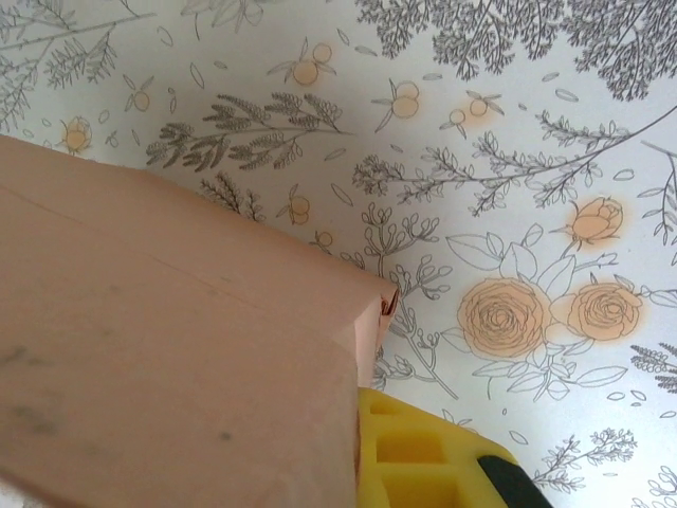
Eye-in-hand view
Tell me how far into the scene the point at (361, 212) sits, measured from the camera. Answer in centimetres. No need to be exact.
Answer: The camera is 19 cm from the point at (361, 212).
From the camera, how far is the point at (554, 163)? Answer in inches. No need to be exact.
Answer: Maybe 7 in.
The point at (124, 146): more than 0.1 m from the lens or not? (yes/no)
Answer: yes
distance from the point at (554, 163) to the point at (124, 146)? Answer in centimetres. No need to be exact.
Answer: The distance is about 21 cm.
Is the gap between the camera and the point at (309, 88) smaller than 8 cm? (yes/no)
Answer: no
